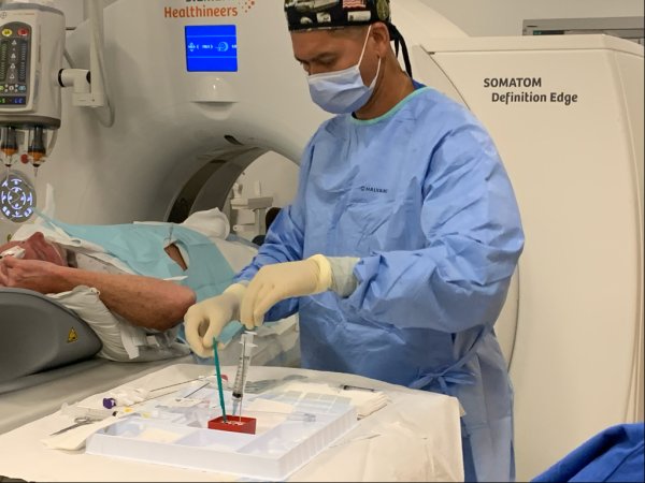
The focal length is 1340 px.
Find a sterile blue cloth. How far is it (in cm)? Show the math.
Location: (157, 261)
Endpoints: (39, 214), (228, 284)
Apparent size = √((228 - 39)² + (284 - 214)²) = 202 px
Actual size ≈ 45.9 cm
Distance from the camera = focal length × actual size / apparent size = 1340 × 45.9 / 202 = 304.5 cm
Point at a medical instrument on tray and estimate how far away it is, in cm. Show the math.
Location: (146, 394)
Endpoints: (103, 403), (226, 377)
Apparent size = √((226 - 103)² + (403 - 377)²) = 126 px
Actual size ≈ 21.5 cm
Distance from the camera = focal length × actual size / apparent size = 1340 × 21.5 / 126 = 228.7 cm
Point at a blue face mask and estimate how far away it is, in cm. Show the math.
Location: (342, 88)
Endpoints: (315, 102), (380, 67)
Apparent size = √((380 - 315)² + (102 - 67)²) = 74 px
Actual size ≈ 13.7 cm
Distance from the camera = focal length × actual size / apparent size = 1340 × 13.7 / 74 = 248.1 cm
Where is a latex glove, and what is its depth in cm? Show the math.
Location: (283, 287)
Endpoints: (240, 309), (328, 262)
Apparent size = √((328 - 240)² + (309 - 262)²) = 100 px
Actual size ≈ 16.9 cm
Distance from the camera = focal length × actual size / apparent size = 1340 × 16.9 / 100 = 226.5 cm
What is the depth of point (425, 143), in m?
2.41
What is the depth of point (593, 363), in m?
2.53
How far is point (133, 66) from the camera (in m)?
3.16
